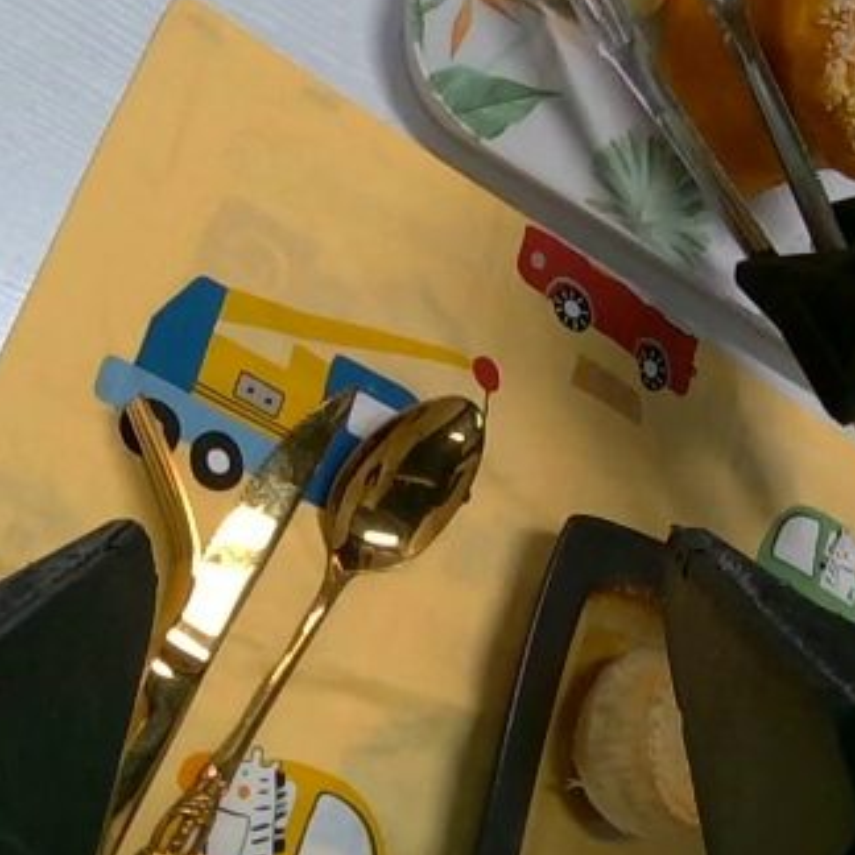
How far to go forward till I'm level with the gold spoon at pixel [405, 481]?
11.6 centimetres or so.
